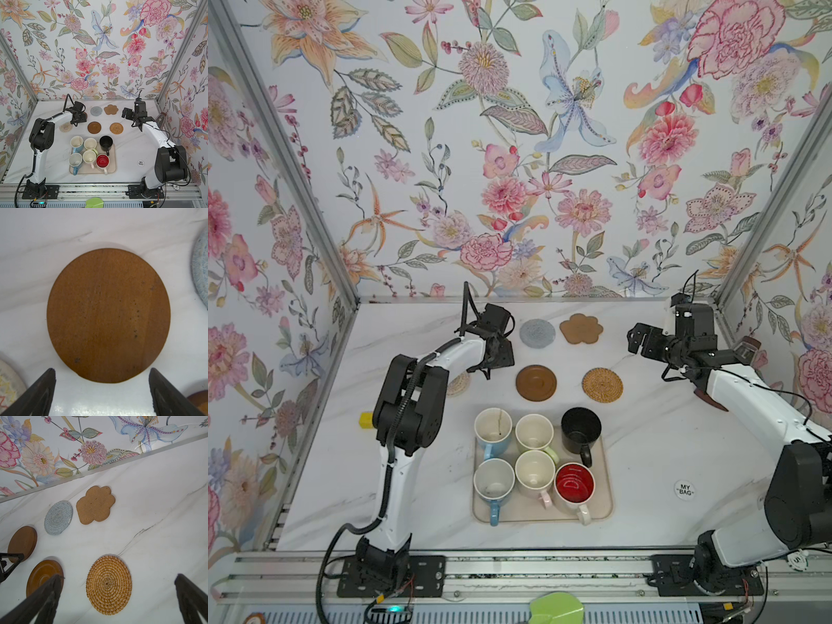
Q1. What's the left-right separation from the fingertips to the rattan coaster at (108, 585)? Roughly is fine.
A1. left by 0.02 metres

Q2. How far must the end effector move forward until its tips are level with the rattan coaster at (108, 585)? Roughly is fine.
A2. 0.10 metres

